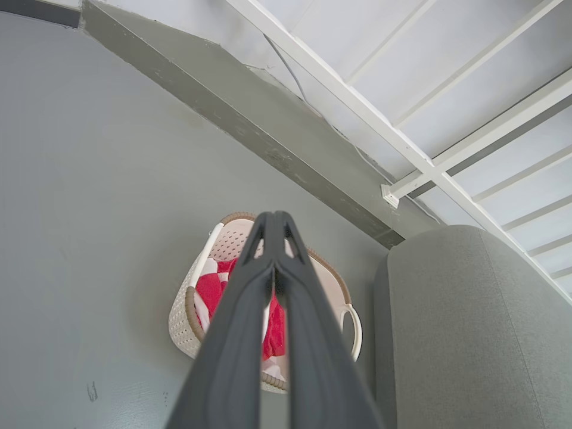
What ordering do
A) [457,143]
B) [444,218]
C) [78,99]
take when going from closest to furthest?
[78,99], [457,143], [444,218]

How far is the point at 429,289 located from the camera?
60.2 centimetres

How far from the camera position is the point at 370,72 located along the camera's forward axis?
31.68 inches

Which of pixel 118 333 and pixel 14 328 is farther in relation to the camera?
pixel 118 333

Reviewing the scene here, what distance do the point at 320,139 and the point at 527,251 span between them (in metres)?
0.867

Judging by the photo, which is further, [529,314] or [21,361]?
[529,314]

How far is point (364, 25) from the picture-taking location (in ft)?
2.434

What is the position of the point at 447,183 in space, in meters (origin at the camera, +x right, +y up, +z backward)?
(0.496, 0.096, -0.924)

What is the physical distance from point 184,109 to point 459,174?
38.36 inches

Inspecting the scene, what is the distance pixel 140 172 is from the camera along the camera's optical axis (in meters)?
0.537

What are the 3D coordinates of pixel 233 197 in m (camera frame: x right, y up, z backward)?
(-0.122, 0.040, -0.659)

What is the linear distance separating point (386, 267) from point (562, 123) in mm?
691

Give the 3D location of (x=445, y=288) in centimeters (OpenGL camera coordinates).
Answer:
(30.5, -14.0, -57.9)

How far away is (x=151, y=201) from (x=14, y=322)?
10.60 inches

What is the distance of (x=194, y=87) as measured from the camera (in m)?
0.675

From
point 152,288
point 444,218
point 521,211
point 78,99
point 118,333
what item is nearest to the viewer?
point 118,333

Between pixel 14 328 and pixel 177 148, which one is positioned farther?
pixel 177 148

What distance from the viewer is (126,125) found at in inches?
22.24

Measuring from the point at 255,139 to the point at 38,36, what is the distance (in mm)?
514

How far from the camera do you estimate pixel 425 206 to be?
1185mm

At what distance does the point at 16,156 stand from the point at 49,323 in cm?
26.8

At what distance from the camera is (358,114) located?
80.1cm

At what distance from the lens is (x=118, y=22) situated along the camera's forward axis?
0.590 metres
